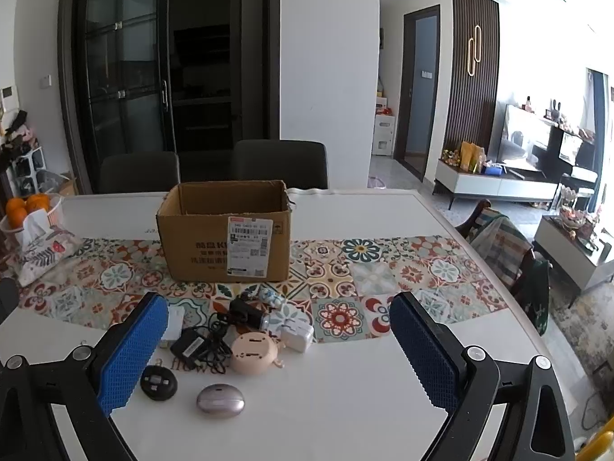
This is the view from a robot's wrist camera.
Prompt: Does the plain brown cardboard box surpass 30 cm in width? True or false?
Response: False.

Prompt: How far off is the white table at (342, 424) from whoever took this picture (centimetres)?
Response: 28.2 cm.

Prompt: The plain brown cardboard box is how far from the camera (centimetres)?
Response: 49.2 cm.

